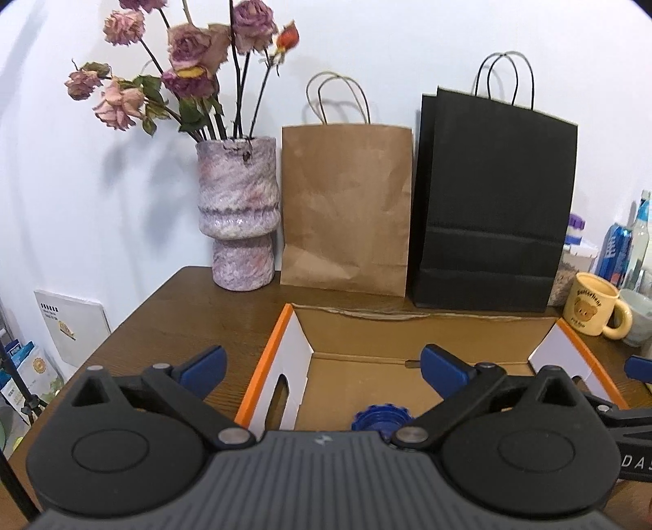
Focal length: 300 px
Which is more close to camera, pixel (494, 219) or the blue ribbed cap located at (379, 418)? The blue ribbed cap located at (379, 418)
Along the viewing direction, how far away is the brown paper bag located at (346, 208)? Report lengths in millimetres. Roughly 458 mm
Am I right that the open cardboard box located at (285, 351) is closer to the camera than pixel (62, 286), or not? Yep
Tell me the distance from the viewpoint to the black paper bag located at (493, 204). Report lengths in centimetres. Roughly 38.5 cm
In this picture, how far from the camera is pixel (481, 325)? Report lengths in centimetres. Roughly 30.5 cm
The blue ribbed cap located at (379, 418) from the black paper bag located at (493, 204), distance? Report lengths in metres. Roughly 0.332 m
